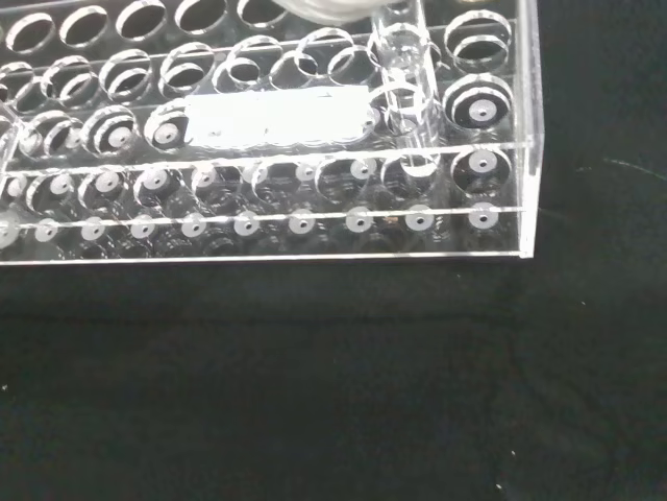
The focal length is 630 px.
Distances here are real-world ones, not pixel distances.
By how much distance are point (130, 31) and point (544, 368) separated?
18.8 cm

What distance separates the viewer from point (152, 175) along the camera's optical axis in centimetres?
24.3

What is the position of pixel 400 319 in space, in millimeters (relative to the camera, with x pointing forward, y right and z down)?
(232, 23, 25)

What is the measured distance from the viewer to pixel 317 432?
0.723 feet

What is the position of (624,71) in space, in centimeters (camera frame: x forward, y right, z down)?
(25.7, 11.5, -7.2)

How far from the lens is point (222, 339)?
0.801ft

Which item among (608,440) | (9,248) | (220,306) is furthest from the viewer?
(9,248)

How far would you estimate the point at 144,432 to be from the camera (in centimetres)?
23.4

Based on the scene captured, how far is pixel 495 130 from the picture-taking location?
208 millimetres

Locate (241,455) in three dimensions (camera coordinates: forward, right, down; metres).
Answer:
(0.223, -0.033, 0.071)

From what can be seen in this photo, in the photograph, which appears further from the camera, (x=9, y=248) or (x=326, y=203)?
(x=9, y=248)

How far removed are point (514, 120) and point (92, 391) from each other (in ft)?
0.600

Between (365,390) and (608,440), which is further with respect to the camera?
(365,390)

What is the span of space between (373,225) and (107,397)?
121 mm

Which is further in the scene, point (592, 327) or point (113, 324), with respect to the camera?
point (113, 324)

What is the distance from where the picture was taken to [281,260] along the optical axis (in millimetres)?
254

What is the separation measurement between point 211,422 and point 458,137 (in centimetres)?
13.3

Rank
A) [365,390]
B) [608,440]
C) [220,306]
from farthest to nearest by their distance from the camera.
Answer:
[220,306], [365,390], [608,440]

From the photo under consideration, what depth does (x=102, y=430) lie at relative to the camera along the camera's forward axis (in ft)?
0.783

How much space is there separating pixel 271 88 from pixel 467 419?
0.131m

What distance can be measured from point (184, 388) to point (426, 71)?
142 mm

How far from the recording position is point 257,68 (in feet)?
0.731

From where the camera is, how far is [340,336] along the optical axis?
23.4cm
